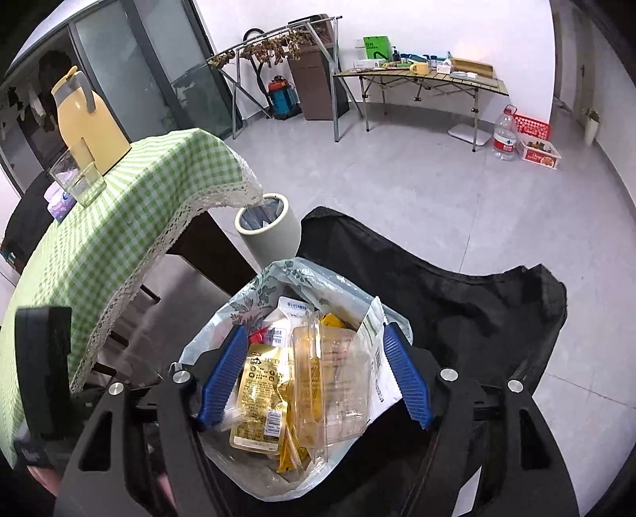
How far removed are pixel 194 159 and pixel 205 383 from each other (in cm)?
29.3

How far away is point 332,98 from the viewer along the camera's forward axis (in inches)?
58.29

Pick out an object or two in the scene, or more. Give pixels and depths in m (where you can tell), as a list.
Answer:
- clear plastic box (334,382)
- green check cloth (115,207): 0.204 m
- trash bag (223,330)
- small grey bin (270,231): 0.789 m
- yellow jug (86,119)
- clear glass (78,179)

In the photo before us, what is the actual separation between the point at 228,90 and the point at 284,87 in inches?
25.77

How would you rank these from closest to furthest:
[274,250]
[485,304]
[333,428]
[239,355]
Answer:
[239,355] < [333,428] < [485,304] < [274,250]

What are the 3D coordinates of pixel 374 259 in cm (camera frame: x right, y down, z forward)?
(9.6, -0.7, 39.8)

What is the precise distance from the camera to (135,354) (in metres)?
0.964

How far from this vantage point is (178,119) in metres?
1.812

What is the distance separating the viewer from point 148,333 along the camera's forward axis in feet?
3.350

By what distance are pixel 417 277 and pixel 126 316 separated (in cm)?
155.0

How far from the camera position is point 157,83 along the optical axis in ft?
4.687

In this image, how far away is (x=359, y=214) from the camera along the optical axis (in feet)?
3.730

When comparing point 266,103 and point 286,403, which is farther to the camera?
point 266,103

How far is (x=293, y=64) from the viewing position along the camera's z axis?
152.0 cm

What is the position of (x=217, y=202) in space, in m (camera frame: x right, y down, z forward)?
(-0.147, -0.091, 0.333)

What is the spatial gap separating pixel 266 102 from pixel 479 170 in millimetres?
2365

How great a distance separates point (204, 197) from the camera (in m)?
0.319

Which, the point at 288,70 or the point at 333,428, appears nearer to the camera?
the point at 333,428
